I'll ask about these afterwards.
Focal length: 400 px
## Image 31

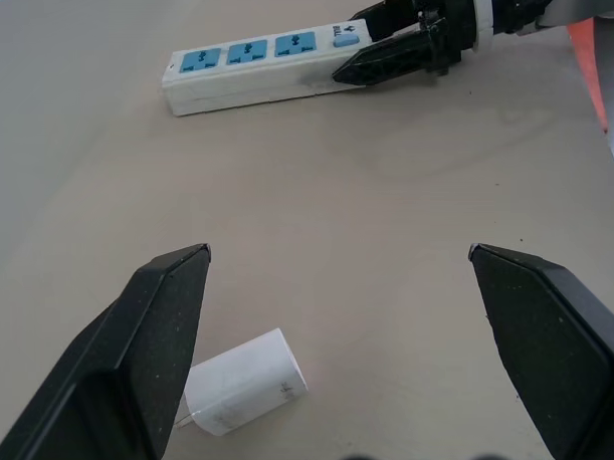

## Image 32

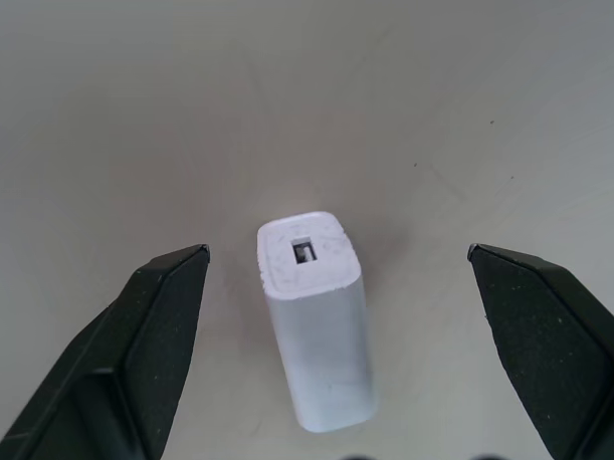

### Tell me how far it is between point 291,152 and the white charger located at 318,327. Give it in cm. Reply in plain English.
Just about 4.7 cm.

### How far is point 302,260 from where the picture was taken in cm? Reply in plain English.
Point 302,260 sits about 9.9 cm away.

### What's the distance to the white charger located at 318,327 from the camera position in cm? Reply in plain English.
9.3 cm from the camera.

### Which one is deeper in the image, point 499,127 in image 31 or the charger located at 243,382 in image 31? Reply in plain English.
Probably point 499,127 in image 31.

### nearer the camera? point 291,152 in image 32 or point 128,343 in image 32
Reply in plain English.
I'd say point 128,343 in image 32.

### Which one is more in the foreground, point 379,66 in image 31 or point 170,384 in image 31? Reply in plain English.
Point 170,384 in image 31 is closer to the camera.

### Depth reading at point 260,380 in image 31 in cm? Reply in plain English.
It's roughly 15.9 cm from the lens.

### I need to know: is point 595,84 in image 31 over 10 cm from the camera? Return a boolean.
True

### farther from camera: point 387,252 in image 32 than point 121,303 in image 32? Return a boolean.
True

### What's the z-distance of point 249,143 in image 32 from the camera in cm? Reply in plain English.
Roughly 10.6 cm from the viewpoint.

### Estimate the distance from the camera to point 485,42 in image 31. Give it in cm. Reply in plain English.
It's roughly 27.6 cm from the lens.

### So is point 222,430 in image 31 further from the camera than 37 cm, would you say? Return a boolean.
False

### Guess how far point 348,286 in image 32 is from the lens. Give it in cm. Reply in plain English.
The camera is 9.0 cm from point 348,286 in image 32.

